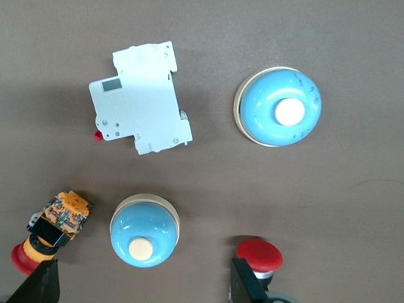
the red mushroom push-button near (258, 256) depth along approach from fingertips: 8.0 centimeters.
